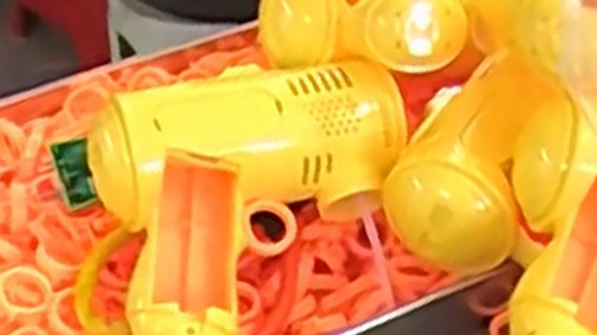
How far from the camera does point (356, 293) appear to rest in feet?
1.61

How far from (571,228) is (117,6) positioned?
0.97 meters

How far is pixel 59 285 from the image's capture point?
1.572 ft

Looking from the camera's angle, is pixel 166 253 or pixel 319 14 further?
pixel 319 14

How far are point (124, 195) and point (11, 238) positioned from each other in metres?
0.09

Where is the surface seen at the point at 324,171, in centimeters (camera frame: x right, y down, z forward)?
(1.1, 0.2, 47.3)

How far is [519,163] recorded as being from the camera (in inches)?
17.04

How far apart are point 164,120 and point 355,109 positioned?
0.08 meters

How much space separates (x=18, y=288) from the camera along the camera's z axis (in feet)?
1.57

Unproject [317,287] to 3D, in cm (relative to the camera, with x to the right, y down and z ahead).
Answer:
(0.9, 5.4, 49.9)

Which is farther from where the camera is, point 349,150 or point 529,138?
point 349,150

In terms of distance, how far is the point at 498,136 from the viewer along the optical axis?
1.484ft

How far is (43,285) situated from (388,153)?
0.16 meters

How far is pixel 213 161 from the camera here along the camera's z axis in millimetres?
454

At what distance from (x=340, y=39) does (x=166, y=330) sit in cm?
16.0

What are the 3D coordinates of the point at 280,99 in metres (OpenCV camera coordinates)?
(-0.008, -0.029, 0.466)

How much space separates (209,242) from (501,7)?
159mm

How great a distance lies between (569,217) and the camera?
0.41m

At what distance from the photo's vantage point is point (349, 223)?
19.97 inches

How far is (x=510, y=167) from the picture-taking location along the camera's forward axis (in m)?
0.44

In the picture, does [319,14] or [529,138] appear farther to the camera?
[319,14]
